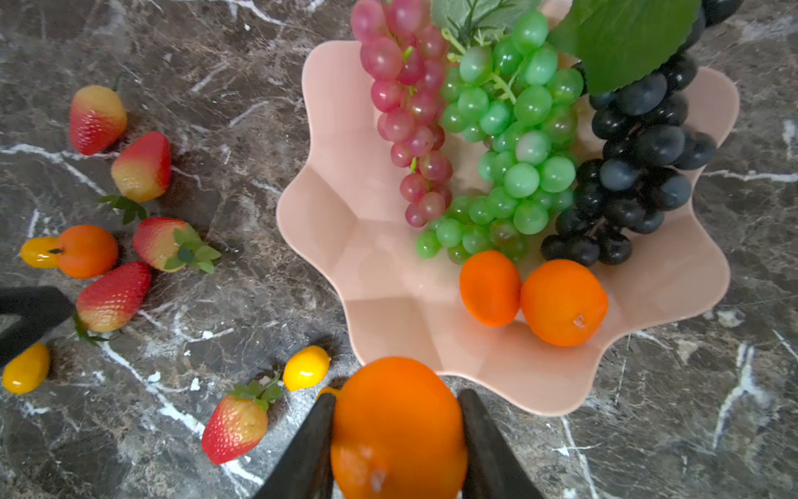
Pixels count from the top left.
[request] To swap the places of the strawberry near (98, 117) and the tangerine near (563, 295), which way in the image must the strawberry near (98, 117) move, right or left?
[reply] Right
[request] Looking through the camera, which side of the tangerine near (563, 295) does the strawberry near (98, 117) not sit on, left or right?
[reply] Right
